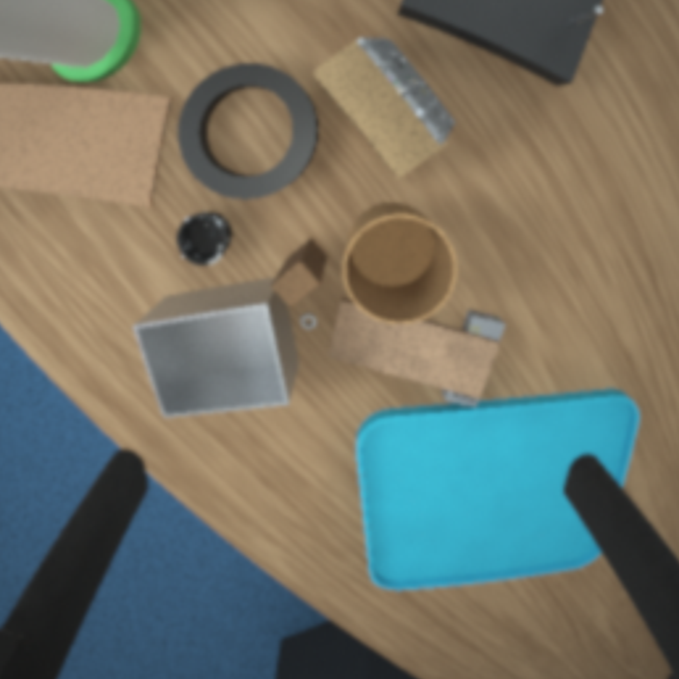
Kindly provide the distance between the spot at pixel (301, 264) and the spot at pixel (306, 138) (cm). 11.0
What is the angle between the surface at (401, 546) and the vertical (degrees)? 90
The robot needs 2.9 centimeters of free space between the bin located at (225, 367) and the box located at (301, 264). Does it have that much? No
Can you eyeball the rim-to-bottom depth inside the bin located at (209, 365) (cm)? 7.5
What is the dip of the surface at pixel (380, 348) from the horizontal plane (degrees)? 10
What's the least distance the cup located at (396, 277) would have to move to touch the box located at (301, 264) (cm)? 1.7
